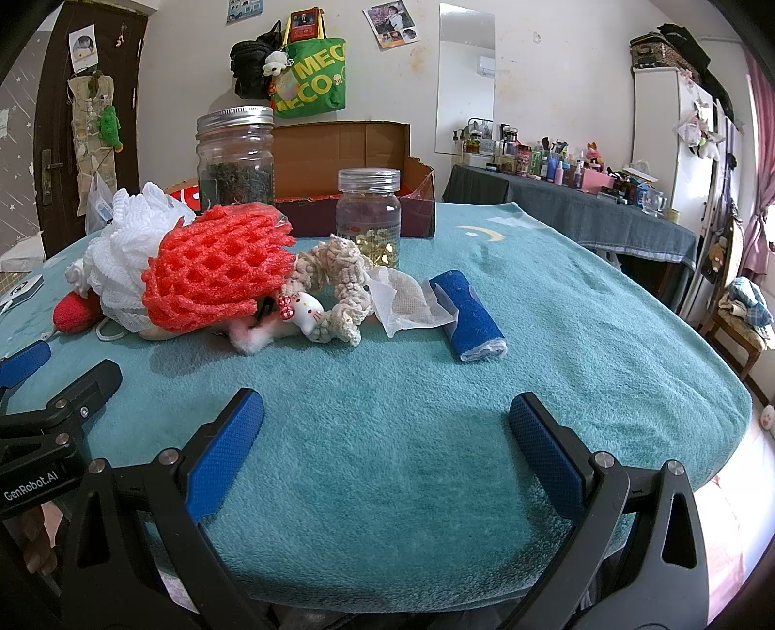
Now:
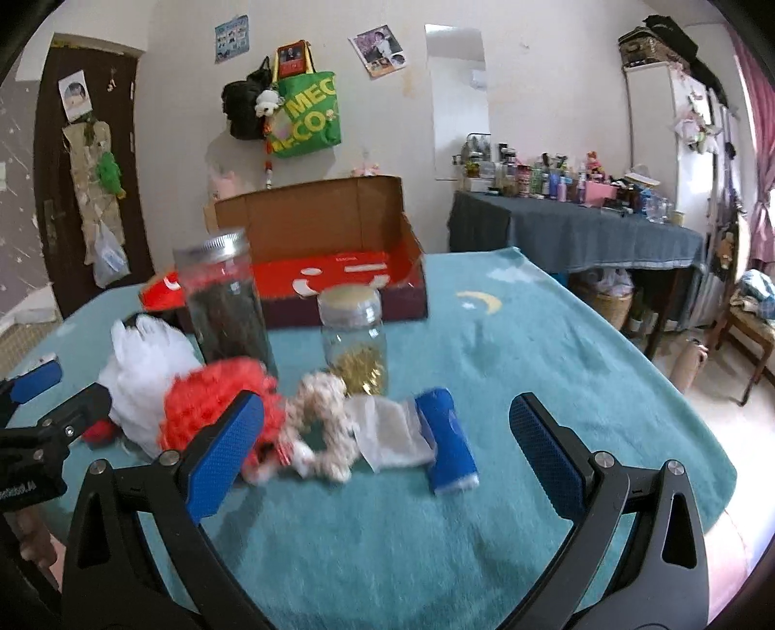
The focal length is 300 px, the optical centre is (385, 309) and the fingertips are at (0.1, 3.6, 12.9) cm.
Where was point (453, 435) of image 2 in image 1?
[474, 303]
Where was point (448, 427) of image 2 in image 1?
[468, 296]
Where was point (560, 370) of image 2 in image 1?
[568, 285]
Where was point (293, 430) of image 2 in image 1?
[301, 285]
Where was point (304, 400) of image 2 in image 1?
[317, 256]
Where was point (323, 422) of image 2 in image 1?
[337, 273]
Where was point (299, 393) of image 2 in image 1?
[311, 252]
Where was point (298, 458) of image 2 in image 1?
[304, 308]
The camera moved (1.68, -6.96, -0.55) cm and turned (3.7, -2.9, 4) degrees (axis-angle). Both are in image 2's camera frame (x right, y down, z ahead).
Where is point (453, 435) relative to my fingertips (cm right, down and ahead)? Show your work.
In image 1: (474, 303)
Lens distortion: too large to triangulate
Depth by eye ≈ 16.0 cm
Right of the camera ≈ 4.0 cm
Down from the camera ≈ 7.3 cm
From the fingertips = (right, down, depth) - fingertips = (4.0, 7.3, 16.0) - (0.1, 3.6, 12.9) = (3.9, 3.7, 3.1) cm
Would closing now pinch that exact spot? no
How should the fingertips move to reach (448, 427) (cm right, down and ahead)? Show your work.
In image 1: (468, 296)
Lens distortion: too large to triangulate
Depth by eye ≈ 16.5 cm
Right of the camera ≈ 3.7 cm
Down from the camera ≈ 7.0 cm
From the fingertips = (right, down, depth) - fingertips = (3.7, 7.0, 16.5) - (0.1, 3.6, 12.9) = (3.6, 3.4, 3.6) cm
Would closing now pinch that exact spot? no
